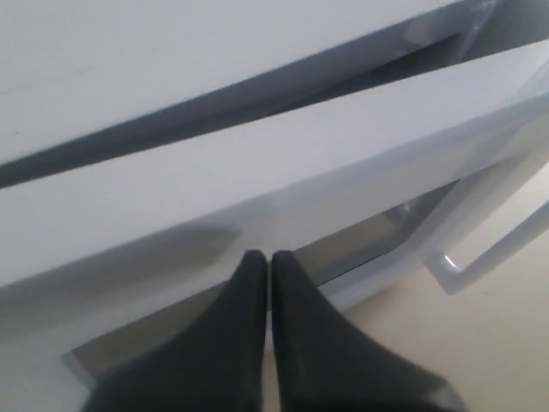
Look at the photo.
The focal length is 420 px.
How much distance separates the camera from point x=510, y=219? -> about 46.9 centimeters
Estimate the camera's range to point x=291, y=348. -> about 6.6 centimeters
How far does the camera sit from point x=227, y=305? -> about 8.4 centimeters
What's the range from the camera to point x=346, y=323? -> about 7.5 centimeters
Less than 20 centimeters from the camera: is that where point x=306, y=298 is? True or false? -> true
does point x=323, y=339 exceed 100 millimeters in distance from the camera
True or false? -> false
